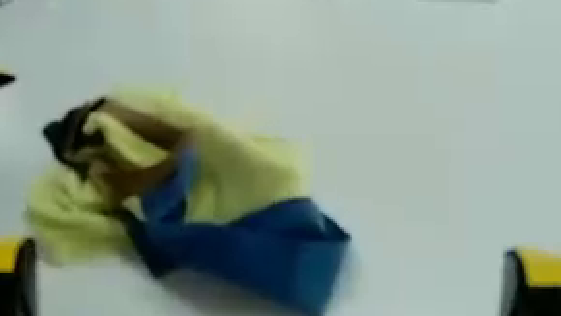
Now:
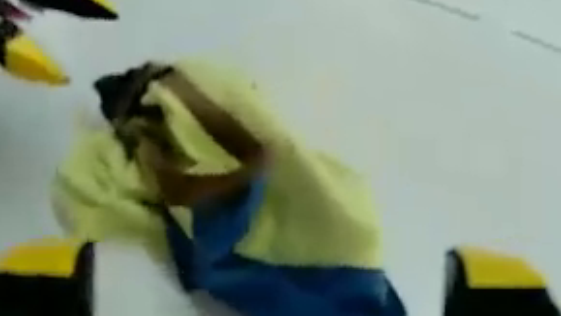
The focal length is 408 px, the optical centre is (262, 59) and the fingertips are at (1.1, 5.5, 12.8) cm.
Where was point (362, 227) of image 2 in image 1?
[281, 167]
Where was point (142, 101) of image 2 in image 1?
[84, 130]
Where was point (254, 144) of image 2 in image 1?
[180, 133]
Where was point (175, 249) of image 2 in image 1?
[136, 241]
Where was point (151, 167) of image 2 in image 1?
[103, 179]
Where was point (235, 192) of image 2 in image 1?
[169, 172]
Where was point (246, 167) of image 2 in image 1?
[175, 151]
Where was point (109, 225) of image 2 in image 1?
[78, 241]
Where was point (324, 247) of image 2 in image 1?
[253, 192]
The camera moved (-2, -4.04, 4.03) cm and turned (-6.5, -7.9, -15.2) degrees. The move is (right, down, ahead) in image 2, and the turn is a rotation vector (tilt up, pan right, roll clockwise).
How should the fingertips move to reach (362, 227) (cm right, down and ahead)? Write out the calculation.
Same point in image 1: (281, 167)
Lens distortion: too large to triangulate
Depth by eye ≈ 17.6 cm
Right of the camera ≈ 4.7 cm
Down from the camera ≈ 7.9 cm
From the fingertips = (right, down, depth) - fingertips = (4.7, 7.9, 17.6) - (1.1, 5.5, 12.8) = (3.6, 2.4, 4.8) cm
Is that point where the fingertips would close? no
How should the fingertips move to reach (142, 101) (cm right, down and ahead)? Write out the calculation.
Same point in image 1: (84, 130)
Lens distortion: large, but it mostly cancels out here
Corrected for the turn = (84, 130) rotated by (6.5, 7.9, 15.2) degrees = (142, 42)
Parallax in y = 42 - 101 = -59 px
Pixels from centre = 42 - 59 = -17 px
Depth = (focal length · move down - pixels from centre · move ahead) / parallax = (408 · (-4.04) - (-17) · 4.03) / (-59) = (-1648.32 - (-68.51)) / (-59) = -1579.81 / (-59) = 26.8 cm
Right of the camera ≈ -8.2 cm
Down from the camera ≈ 2.9 cm
From the fingertips = (right, down, depth) - fingertips = (-8.2, 2.9, 26.8) - (1.1, 5.5, 12.8) = (-9.3, -2.6, 14.0) cm
Is that point where the fingertips would close? no
